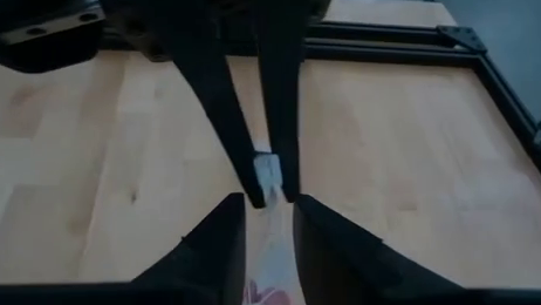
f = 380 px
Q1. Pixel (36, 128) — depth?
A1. The camera is separated from pixel (36, 128) by 0.406 m.

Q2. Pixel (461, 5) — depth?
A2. The camera is separated from pixel (461, 5) by 2.476 m.

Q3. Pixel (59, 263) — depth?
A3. The camera is separated from pixel (59, 263) by 0.322 m.

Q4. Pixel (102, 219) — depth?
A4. The camera is separated from pixel (102, 219) by 0.354 m.

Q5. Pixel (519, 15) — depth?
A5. The camera is separated from pixel (519, 15) by 2.491 m.

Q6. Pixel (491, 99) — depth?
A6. The camera is separated from pixel (491, 99) by 0.569 m.

